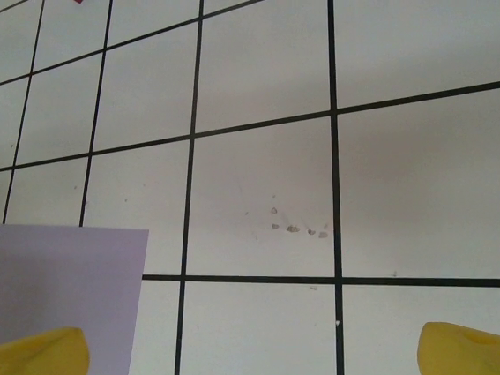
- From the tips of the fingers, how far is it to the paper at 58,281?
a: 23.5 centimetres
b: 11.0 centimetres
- a
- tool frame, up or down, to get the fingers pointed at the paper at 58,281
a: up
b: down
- b
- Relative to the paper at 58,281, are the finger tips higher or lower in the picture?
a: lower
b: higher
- a
